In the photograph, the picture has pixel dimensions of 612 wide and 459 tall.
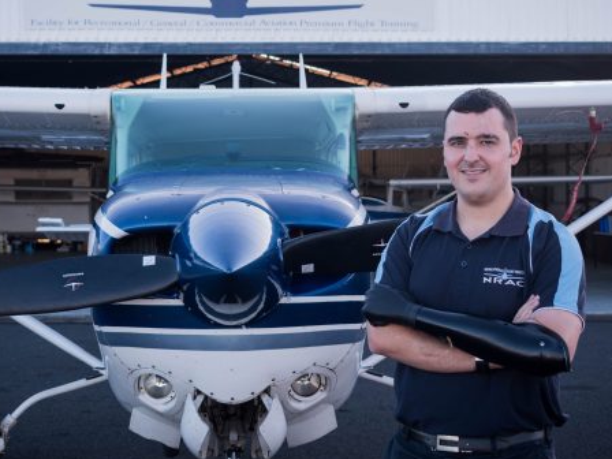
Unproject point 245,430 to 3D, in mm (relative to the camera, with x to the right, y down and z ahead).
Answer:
(-222, 736, 2979)

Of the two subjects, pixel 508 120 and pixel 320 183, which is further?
pixel 320 183

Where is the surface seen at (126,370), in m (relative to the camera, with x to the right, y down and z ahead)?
(-0.67, 0.53, 3.02)

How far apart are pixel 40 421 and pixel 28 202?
16.4 meters

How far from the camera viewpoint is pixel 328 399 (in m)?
3.12

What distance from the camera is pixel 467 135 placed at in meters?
2.00

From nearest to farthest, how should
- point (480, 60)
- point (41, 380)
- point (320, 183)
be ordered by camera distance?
point (320, 183) < point (41, 380) < point (480, 60)

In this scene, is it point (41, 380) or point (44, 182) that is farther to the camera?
point (44, 182)

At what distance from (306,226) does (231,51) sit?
8.26m

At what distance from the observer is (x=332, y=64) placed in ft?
48.6

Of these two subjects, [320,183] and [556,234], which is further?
[320,183]

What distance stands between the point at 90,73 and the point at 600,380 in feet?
35.0

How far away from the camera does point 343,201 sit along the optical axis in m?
3.20

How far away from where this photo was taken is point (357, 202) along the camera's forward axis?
3316 millimetres

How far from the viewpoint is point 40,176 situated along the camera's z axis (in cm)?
2108

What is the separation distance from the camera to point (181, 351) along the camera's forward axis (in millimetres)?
2793

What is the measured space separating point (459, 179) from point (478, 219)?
0.36ft

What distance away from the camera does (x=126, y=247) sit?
2974mm

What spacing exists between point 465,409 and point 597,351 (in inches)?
257

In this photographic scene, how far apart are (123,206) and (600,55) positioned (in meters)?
10.1

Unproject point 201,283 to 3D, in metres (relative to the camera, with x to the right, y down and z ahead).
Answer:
(-0.33, 0.17, 2.54)

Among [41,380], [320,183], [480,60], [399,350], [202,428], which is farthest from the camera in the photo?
[480,60]

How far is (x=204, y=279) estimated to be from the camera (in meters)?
2.51
